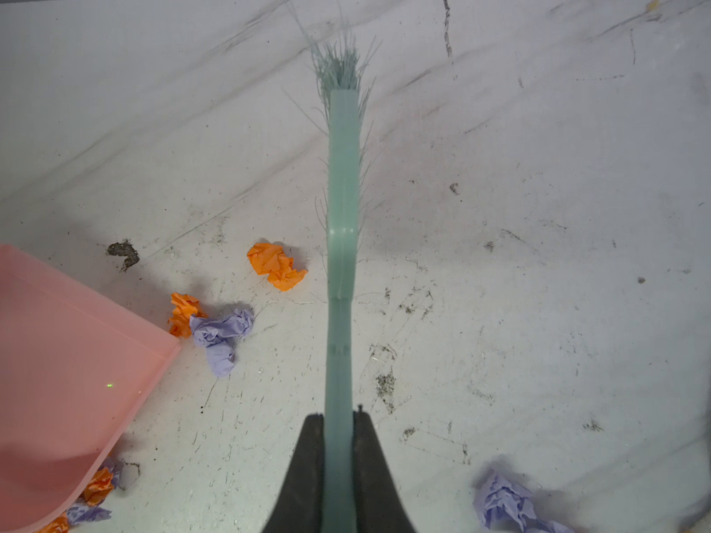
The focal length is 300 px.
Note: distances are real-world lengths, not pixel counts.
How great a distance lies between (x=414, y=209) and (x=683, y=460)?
26.0 centimetres

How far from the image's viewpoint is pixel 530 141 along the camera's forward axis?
282mm

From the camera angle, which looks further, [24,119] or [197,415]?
[24,119]

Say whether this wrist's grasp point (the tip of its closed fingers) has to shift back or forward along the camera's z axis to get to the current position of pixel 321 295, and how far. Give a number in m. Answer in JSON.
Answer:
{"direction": "forward", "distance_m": 0.160}

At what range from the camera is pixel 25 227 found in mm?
259

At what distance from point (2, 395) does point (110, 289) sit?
0.094 m

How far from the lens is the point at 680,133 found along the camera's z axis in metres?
0.285

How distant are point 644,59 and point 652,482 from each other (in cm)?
34.0

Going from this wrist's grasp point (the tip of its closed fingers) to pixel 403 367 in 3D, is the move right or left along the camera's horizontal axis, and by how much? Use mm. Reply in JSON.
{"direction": "right", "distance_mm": 46}

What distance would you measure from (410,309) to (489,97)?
20.3 centimetres

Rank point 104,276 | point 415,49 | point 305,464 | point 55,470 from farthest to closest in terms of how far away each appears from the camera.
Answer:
point 415,49, point 104,276, point 55,470, point 305,464

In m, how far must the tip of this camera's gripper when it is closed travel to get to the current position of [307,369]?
0.156

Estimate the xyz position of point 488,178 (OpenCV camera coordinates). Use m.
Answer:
(0.117, -0.074, 0.275)

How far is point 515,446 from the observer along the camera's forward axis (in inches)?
9.42

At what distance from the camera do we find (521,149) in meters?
0.280

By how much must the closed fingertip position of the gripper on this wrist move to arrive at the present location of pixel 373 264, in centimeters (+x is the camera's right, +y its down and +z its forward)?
(2.3, -5.0, 16.5)

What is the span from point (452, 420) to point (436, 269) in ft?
0.365

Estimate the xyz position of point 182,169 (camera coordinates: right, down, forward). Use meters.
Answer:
(-0.165, -0.087, 0.271)

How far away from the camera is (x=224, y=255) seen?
0.259 m

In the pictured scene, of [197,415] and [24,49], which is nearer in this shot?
[197,415]

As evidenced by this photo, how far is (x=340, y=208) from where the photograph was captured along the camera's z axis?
3.64 inches

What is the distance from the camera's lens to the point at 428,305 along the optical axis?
255 mm

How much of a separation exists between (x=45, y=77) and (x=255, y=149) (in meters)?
0.244

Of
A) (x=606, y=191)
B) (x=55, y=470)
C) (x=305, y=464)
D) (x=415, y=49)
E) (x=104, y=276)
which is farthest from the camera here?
(x=415, y=49)

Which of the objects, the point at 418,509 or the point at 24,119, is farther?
the point at 24,119

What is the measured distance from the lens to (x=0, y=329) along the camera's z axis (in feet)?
0.684

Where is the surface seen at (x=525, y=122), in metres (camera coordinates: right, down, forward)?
(0.155, -0.124, 0.285)
